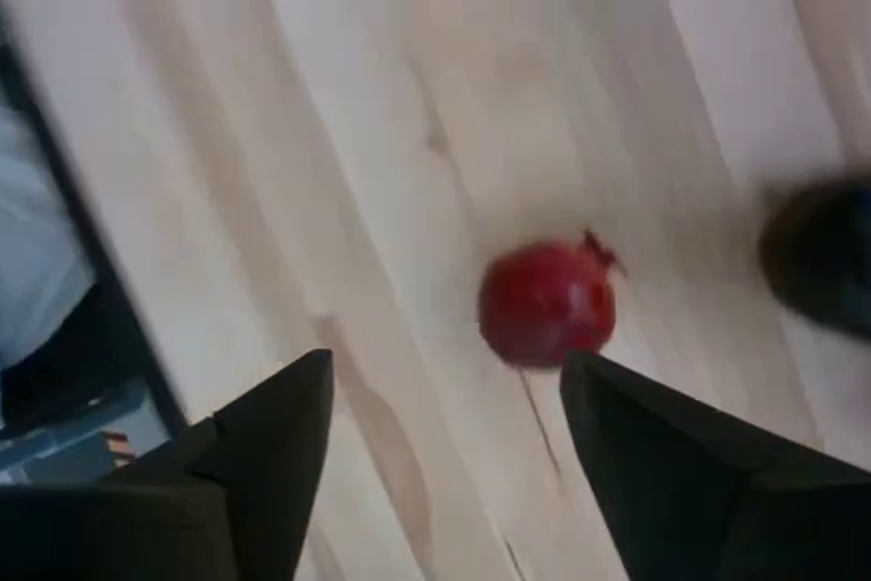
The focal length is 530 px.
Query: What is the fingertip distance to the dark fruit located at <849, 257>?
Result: Close to 117 mm.
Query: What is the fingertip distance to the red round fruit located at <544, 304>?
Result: Close to 77 mm.
